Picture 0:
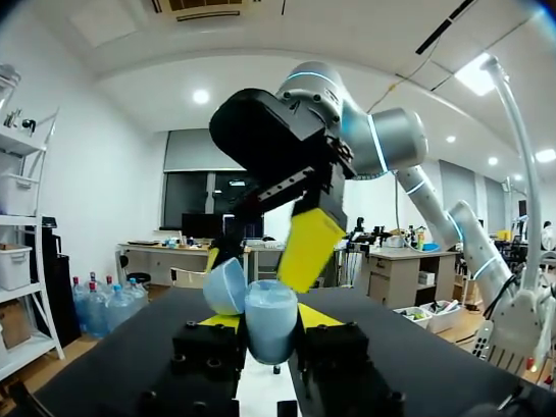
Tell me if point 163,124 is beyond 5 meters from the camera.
No.
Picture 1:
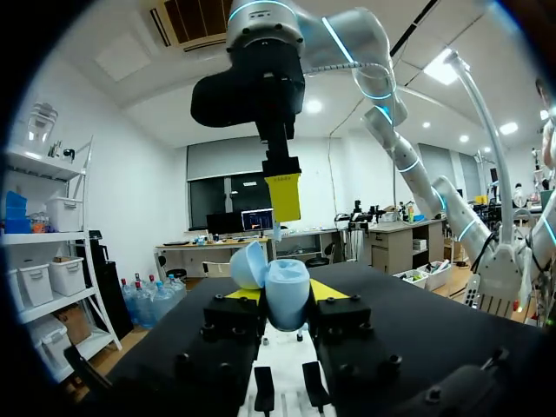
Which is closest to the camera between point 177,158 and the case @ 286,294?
The case @ 286,294.
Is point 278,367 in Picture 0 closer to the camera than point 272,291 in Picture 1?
No.
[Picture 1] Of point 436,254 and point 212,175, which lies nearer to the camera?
Point 436,254.
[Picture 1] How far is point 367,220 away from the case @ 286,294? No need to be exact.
2.1 meters.
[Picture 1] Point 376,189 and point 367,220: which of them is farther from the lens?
Point 376,189.
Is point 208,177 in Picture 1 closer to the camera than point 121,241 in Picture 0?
No.
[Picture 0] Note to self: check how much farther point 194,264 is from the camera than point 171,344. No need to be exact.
2.4 meters.
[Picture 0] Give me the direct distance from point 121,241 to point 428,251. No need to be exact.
3.5 meters.
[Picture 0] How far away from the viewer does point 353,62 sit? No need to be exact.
1.6 meters.
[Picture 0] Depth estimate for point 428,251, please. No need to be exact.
1.7 meters.
